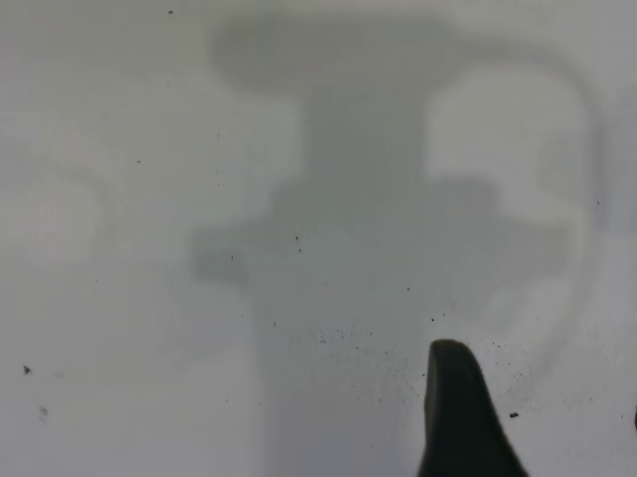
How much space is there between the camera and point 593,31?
0.773ft

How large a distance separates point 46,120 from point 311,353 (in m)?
0.146

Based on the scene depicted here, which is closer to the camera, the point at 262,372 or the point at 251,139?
the point at 251,139

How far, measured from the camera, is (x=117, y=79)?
0.243 m

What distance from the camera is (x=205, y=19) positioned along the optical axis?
237 mm

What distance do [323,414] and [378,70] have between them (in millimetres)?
152

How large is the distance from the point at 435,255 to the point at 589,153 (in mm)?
73

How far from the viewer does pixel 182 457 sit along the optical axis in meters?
0.282

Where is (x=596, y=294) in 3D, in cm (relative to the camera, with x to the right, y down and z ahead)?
(11.5, 2.1, 26.0)

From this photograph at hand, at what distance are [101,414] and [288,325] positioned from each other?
95mm

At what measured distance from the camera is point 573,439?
276mm

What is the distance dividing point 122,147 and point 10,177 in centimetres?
4.9

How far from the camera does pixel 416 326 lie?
265 millimetres

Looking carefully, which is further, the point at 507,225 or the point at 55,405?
the point at 55,405

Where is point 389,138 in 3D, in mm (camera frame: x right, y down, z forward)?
(26, -43, 246)

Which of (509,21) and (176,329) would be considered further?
(176,329)

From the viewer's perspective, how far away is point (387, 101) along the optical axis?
0.243 meters

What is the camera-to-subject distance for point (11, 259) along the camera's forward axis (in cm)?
26.2

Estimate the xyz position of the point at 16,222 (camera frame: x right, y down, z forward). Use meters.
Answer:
(-0.129, -0.010, 0.258)

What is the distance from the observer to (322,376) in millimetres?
271

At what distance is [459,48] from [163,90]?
11.7cm
